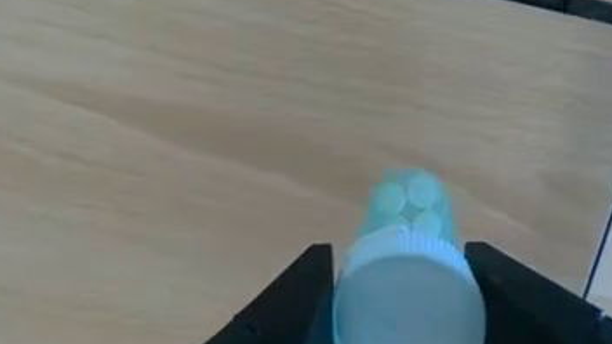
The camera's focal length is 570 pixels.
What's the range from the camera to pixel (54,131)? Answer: 16.9 cm.
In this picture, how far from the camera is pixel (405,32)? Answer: Depth: 16.2 cm.
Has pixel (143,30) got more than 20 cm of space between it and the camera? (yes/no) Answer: No.
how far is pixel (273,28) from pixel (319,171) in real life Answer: The distance is about 4.4 cm.
